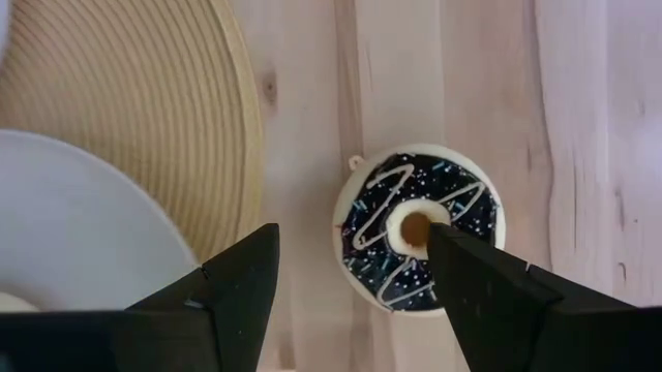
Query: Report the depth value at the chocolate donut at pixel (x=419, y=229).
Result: approximately 16.0 cm
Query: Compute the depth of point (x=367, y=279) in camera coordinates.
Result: approximately 15.3 cm
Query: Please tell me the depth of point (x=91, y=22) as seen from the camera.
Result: approximately 17.5 cm
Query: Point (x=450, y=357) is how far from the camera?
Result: approximately 18.4 cm
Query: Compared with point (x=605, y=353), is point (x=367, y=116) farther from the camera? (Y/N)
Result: Y
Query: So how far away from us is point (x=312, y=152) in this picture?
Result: approximately 18.0 cm
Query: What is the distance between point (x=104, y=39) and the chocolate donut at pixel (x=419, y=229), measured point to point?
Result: approximately 18.9 cm
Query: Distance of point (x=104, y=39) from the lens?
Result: approximately 17.5 cm
